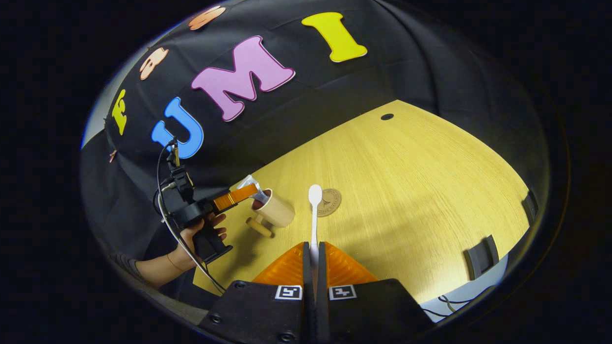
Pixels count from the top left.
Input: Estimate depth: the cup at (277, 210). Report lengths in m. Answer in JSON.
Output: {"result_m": 0.376}
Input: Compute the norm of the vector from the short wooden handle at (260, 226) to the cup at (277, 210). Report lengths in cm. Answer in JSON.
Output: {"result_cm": 6.4}
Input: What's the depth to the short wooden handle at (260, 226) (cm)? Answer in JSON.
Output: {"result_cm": 35.8}
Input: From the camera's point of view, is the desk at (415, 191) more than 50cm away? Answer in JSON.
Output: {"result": false}
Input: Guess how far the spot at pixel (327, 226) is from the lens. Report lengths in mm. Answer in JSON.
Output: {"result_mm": 328}
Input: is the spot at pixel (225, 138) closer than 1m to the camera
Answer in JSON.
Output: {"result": true}
